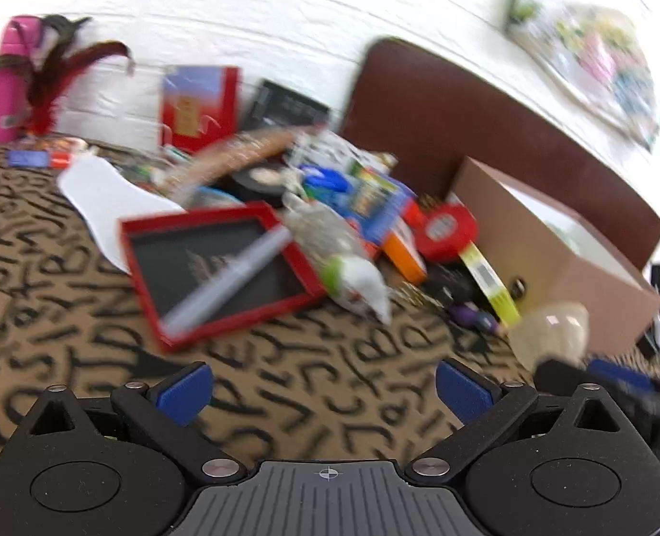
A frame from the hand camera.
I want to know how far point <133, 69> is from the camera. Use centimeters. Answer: 40
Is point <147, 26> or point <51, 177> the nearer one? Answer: point <51, 177>
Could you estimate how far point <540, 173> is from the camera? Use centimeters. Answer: 54
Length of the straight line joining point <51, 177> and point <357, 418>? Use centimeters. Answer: 40
